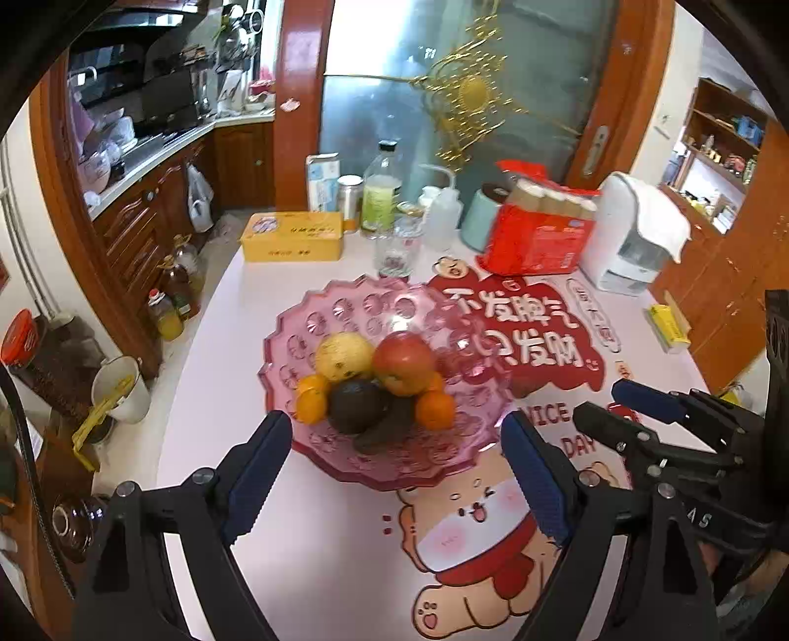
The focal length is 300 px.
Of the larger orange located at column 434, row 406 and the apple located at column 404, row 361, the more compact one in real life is the larger orange.
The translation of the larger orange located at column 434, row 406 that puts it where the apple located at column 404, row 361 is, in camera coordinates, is 32 mm left, 48 mm up and 9 mm back.
